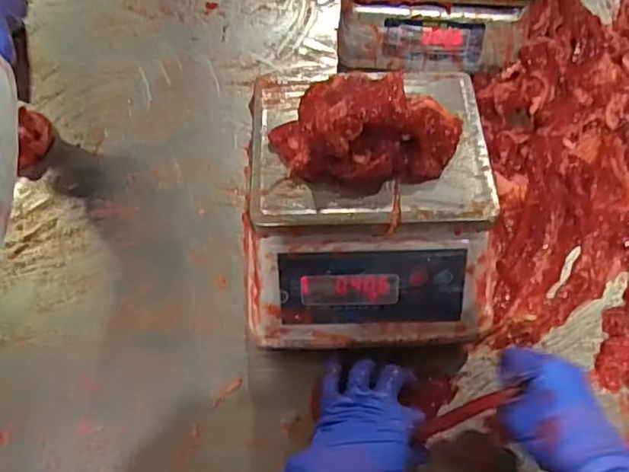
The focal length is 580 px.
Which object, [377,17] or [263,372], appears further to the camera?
[377,17]

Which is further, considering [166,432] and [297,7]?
[297,7]

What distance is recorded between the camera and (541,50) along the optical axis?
0.711 m

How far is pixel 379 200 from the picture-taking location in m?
0.486

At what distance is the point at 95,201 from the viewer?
26.78 inches

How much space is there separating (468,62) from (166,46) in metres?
0.401

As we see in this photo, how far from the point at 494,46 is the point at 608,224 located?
25.4 cm

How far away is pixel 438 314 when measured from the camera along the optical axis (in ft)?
1.750

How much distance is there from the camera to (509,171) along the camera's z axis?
0.656m

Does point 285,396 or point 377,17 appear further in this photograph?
point 377,17

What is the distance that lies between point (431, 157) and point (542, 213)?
209 millimetres

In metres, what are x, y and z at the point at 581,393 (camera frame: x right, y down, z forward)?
(0.199, 0.118, 0.435)

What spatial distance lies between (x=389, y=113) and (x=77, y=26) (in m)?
0.550

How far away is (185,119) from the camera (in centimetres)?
73.0

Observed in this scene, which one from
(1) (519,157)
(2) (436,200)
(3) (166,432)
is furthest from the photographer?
(1) (519,157)

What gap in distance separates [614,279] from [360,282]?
0.939ft

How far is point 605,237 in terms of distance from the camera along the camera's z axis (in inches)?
24.59

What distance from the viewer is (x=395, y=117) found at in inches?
18.78

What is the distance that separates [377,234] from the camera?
0.493 metres

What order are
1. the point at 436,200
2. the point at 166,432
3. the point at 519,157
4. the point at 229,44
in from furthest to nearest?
the point at 229,44 > the point at 519,157 > the point at 166,432 > the point at 436,200

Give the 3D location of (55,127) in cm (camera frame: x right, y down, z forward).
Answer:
(-31.9, -13.3, 71.7)

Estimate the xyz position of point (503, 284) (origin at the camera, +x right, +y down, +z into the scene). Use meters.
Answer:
(0.198, 0.051, 0.611)

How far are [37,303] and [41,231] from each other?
0.293 ft
